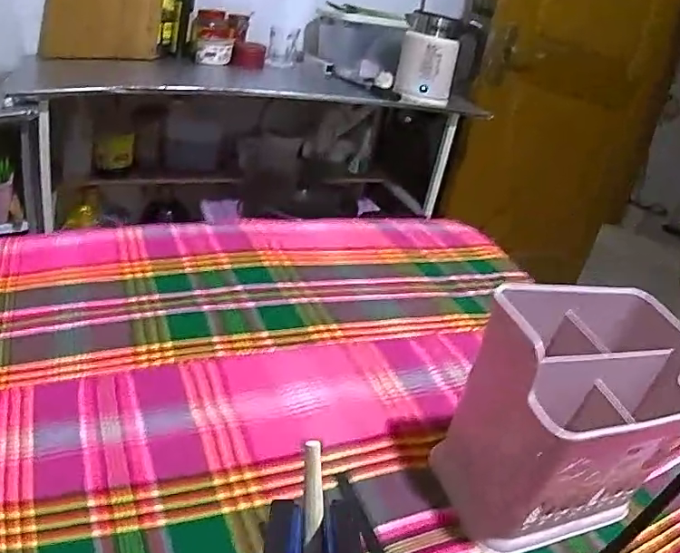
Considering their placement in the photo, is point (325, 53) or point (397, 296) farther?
point (325, 53)

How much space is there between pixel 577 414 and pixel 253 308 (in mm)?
286

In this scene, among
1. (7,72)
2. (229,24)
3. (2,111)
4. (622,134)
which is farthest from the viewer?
(622,134)

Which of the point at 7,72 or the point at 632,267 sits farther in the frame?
the point at 632,267

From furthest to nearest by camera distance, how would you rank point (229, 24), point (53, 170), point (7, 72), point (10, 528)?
point (229, 24), point (53, 170), point (7, 72), point (10, 528)

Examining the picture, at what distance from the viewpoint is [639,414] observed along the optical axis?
36.0 cm

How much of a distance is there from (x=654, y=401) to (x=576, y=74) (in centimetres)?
157.6

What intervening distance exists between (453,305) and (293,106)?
119.9 cm

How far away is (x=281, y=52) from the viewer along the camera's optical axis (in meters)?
1.548

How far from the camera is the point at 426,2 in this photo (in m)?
1.698

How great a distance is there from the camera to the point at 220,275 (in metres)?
0.531

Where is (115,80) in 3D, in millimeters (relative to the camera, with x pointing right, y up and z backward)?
(-489, 457, -1128)

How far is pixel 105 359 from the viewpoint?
397 millimetres

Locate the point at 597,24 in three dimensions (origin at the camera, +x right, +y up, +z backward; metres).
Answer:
(0.827, 0.852, -1.546)

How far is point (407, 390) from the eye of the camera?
1.426ft

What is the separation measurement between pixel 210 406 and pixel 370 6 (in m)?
1.592

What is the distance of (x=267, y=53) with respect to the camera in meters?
1.540

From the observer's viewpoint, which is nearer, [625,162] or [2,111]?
[2,111]

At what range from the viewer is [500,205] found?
5.873 feet

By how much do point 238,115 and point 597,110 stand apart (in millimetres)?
1199

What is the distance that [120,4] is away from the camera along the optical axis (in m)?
1.292

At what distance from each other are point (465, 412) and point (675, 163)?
3.906m

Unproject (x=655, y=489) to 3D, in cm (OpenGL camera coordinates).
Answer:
(26.7, -16.6, -38.7)
